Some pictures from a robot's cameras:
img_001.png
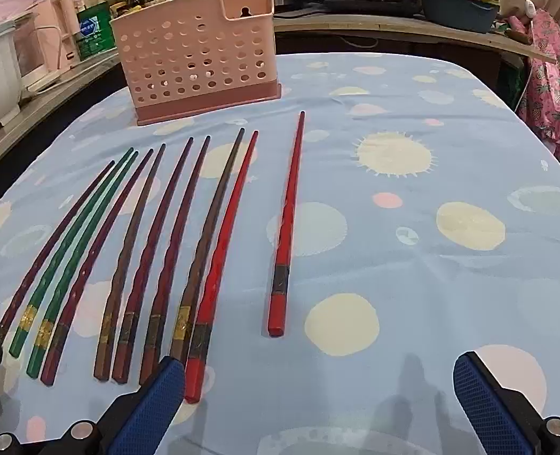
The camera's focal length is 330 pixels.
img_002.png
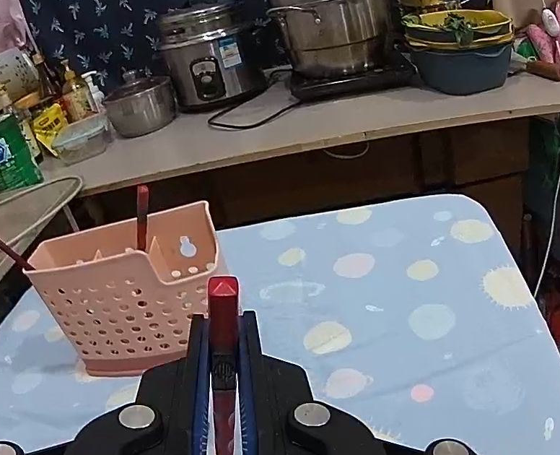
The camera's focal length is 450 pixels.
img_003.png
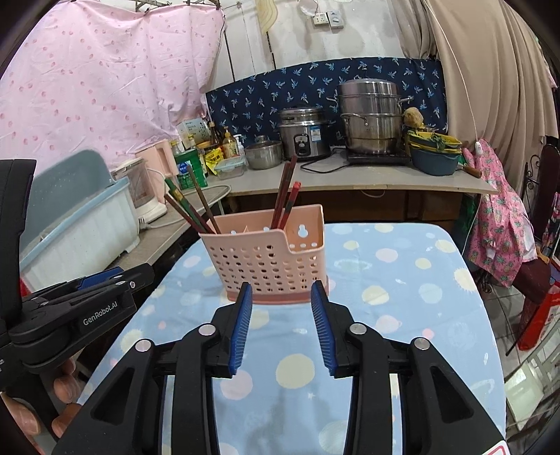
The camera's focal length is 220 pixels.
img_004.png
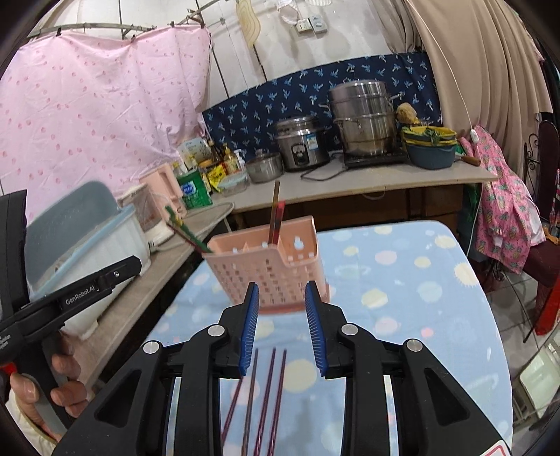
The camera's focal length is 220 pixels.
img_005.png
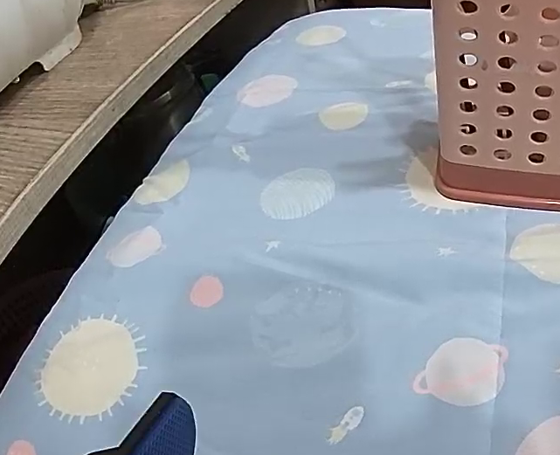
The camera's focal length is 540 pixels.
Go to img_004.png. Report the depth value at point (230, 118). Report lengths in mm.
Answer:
1217 mm
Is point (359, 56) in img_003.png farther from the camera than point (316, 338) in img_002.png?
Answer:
yes
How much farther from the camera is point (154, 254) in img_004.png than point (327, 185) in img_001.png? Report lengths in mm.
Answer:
397 mm
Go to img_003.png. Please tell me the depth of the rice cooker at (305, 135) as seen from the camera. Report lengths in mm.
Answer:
907 mm
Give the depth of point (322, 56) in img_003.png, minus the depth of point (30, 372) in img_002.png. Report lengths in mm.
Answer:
480 mm
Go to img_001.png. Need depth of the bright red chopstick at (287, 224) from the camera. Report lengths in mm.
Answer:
205 mm
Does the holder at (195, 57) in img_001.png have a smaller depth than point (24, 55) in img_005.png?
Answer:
yes
